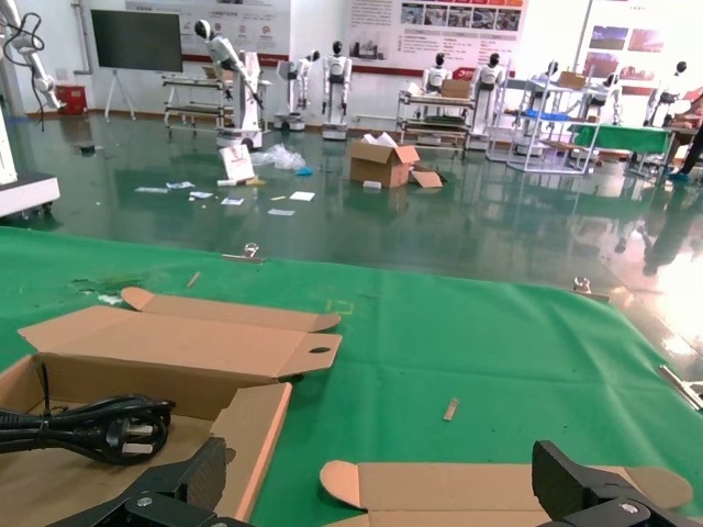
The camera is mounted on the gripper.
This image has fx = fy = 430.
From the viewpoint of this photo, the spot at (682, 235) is 350.5 cm away.
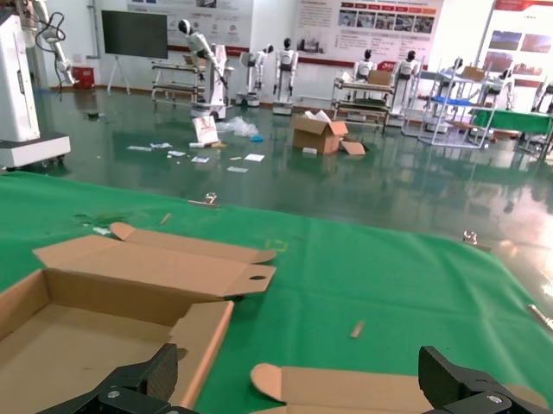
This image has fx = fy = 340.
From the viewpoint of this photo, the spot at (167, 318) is 42.4 cm away.
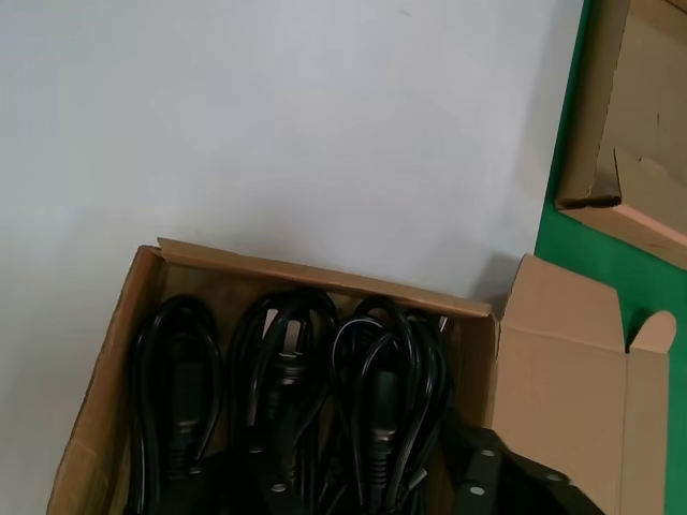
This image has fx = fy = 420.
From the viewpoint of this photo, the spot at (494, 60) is 31.4 cm away.
